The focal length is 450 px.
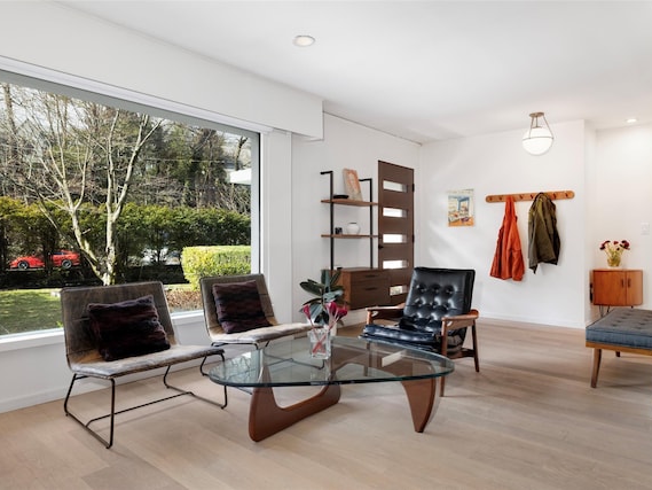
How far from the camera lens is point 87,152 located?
11.9 ft

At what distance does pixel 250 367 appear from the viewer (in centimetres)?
258

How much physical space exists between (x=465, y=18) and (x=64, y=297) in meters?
3.34

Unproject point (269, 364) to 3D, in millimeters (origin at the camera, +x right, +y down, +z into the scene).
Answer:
(-327, 694, 2649)

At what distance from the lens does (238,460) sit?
2.30 meters

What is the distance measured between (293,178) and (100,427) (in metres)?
3.25

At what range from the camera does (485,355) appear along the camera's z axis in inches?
172

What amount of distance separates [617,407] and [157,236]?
3770 mm

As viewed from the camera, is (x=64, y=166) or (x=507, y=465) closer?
(x=507, y=465)

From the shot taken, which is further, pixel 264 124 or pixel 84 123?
pixel 264 124

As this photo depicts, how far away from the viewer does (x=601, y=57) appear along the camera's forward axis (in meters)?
3.88

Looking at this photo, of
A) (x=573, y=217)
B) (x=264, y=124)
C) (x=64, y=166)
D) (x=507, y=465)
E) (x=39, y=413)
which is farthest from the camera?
(x=573, y=217)

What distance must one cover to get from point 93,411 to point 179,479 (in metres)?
1.20

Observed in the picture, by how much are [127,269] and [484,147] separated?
5.18m

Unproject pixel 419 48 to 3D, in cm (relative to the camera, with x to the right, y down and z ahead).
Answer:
(77, -161, 372)

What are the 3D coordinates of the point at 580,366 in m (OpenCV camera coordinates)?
(2.23, 1.07, 3.97)

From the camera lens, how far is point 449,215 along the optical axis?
700cm

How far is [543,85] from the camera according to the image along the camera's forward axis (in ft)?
15.0

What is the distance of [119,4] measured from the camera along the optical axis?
3081mm

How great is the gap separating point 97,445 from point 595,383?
3379mm

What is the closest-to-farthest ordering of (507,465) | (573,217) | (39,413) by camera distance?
(507,465), (39,413), (573,217)

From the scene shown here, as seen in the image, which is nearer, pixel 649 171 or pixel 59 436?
pixel 59 436

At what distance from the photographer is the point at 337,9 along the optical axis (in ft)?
10.3
